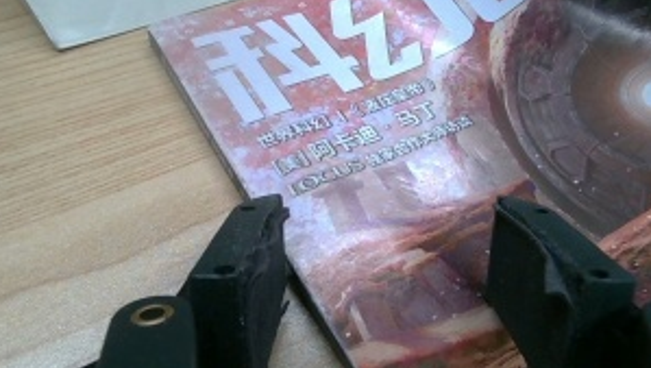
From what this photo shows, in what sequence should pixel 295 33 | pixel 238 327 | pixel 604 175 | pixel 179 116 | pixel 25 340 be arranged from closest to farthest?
1. pixel 238 327
2. pixel 25 340
3. pixel 604 175
4. pixel 179 116
5. pixel 295 33

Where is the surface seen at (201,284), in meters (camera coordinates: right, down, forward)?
(-0.018, 0.015, 0.070)

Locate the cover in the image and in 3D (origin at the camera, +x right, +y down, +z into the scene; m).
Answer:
[490, 109], at (0.051, -0.023, 0.145)

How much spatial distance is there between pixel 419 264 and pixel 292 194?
0.036 meters

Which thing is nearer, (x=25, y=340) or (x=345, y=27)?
(x=25, y=340)

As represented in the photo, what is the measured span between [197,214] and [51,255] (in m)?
0.033

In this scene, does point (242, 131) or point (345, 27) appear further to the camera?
point (345, 27)

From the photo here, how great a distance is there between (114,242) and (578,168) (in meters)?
0.117

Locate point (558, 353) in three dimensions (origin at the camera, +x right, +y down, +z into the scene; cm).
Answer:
(3.5, 2.5, 6.8)

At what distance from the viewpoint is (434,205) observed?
10.9cm

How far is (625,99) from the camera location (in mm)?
136

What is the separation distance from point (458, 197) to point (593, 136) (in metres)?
0.048

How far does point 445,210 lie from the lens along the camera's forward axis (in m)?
0.108

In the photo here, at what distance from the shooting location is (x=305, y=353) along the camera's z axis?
0.327 feet

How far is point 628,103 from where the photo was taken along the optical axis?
136 millimetres

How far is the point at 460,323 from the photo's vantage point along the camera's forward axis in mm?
90

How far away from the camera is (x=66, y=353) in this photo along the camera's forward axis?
0.095m

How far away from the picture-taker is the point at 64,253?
0.108m
